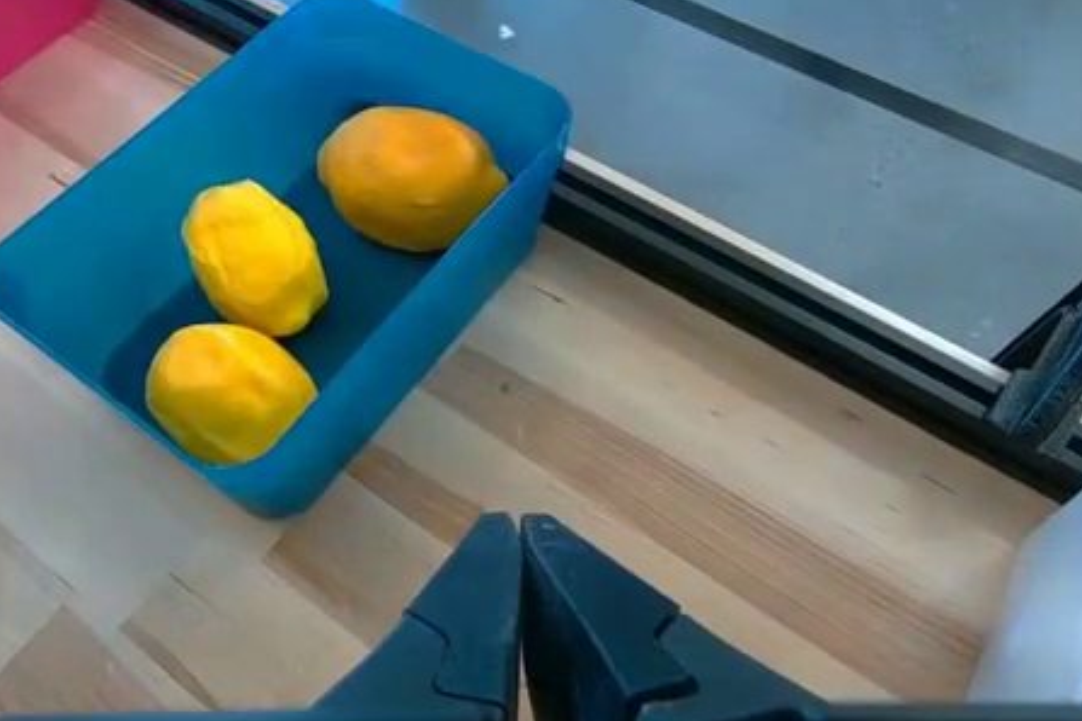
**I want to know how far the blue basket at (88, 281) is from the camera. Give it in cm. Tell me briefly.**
Seen from the camera, the blue basket at (88, 281) lies at a depth of 28.6 centimeters.

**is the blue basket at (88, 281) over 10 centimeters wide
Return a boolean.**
true

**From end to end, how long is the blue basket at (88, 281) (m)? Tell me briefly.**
Physically, the blue basket at (88, 281) is about 0.190 meters in length.

